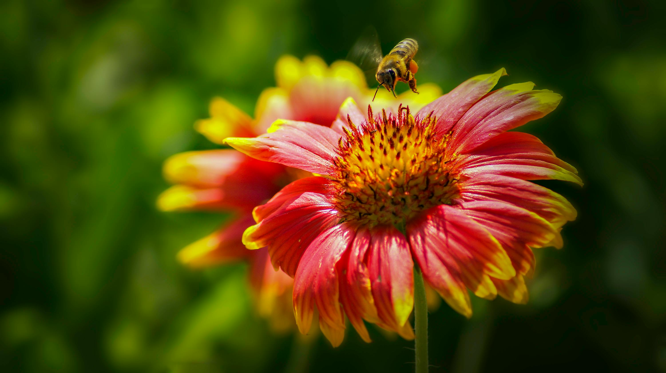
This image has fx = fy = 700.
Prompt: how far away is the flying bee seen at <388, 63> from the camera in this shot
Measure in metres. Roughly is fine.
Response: Estimated at 0.14 m.

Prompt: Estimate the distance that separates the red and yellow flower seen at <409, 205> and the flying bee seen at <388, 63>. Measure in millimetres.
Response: About 31 mm, straight-line.

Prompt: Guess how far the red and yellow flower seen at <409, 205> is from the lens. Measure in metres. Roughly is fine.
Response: Estimated at 0.12 m.

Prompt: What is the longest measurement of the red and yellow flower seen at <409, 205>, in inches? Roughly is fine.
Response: Best guess, 2 in.

